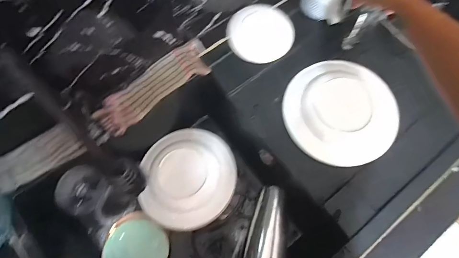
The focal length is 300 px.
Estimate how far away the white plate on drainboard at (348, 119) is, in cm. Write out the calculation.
Edge pixels: (281, 113), (399, 113)
Physical size ≈ 23.4 cm
Apparent size = 399 - 281 = 118 px
Depth = focal length × physical size / apparent size = 300 × 23.4 / 118 = 59.5 cm
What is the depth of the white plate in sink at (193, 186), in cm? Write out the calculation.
Edge pixels: (189, 128), (189, 231)
Physical size ≈ 23.4 cm
Apparent size = 231 - 128 = 103 px
Depth = focal length × physical size / apparent size = 300 × 23.4 / 103 = 68.2 cm
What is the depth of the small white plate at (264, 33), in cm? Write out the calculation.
Edge pixels: (226, 33), (295, 33)
Physical size ≈ 15.1 cm
Apparent size = 295 - 226 = 69 px
Depth = focal length × physical size / apparent size = 300 × 15.1 / 69 = 65.7 cm
